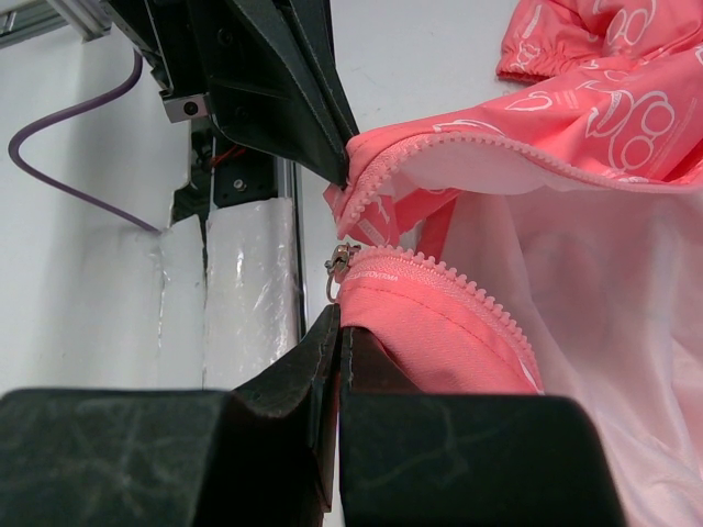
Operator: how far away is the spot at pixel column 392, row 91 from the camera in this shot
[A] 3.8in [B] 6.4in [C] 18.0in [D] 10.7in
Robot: C
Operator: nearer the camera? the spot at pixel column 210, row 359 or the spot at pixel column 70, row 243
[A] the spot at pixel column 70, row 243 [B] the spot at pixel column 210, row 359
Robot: B
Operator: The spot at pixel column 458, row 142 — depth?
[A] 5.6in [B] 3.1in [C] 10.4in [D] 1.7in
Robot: A
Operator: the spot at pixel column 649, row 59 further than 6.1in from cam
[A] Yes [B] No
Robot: A
